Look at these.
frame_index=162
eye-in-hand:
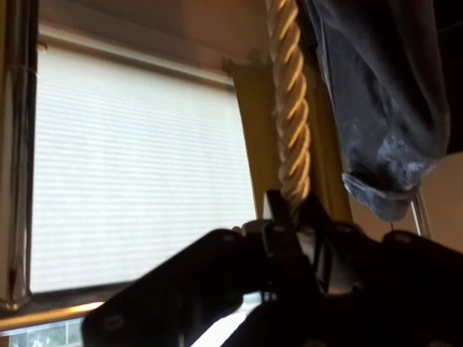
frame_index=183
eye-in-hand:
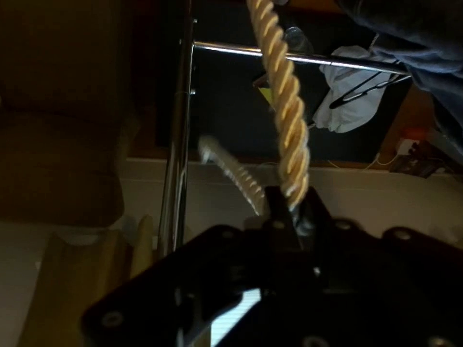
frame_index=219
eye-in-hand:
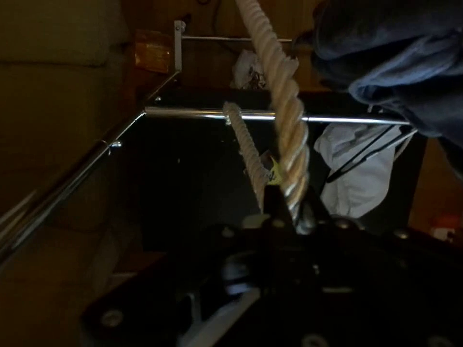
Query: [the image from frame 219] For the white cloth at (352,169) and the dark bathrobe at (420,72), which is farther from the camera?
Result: The white cloth is further away.
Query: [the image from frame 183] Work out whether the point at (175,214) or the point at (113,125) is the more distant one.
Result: It would be the point at (113,125).
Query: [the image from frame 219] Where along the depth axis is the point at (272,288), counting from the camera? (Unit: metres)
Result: Somewhere near 0.09 metres.
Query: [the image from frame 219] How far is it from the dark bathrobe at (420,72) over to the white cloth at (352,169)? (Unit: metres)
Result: About 0.75 metres apart.
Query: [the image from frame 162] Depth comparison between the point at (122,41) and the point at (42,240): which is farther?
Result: That would be the point at (122,41).
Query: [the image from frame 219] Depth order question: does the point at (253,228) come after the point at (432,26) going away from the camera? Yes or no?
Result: No.
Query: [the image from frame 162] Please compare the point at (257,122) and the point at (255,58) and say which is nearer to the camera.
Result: Going with the point at (257,122).
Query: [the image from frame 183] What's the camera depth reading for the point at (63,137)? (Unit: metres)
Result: It's about 1.21 metres away.
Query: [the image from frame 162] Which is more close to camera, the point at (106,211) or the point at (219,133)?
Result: The point at (106,211), it seems.
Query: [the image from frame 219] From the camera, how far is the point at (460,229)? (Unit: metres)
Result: Approximately 1.81 metres.
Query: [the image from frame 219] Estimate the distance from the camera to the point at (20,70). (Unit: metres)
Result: The depth is 0.97 metres.
